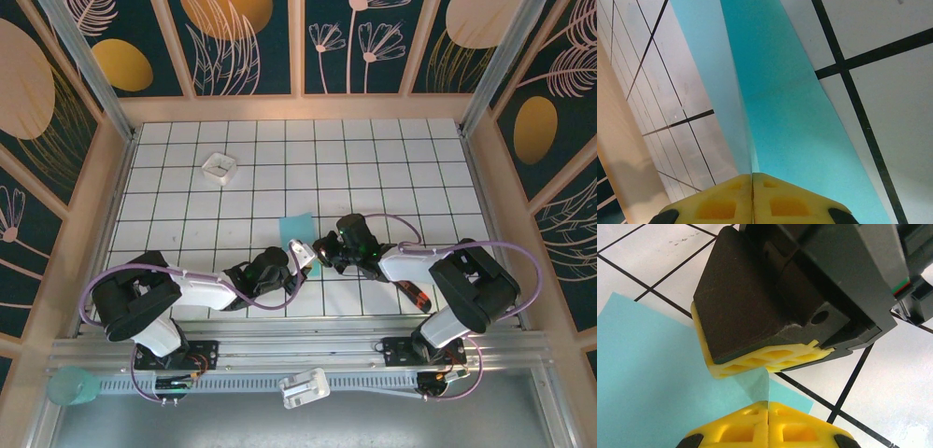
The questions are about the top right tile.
Give the two-axis move, ignoring depth, that centers the gripper on the sheet at pixel [782, 75]. Reply in plain English.
Shift it 1.5 centimetres to the right and 3.3 centimetres up.
How far must I push the gripper forward so the fingertips line up with the sheet at pixel [782, 75]? Reply in plain English.
3.8 centimetres or so.
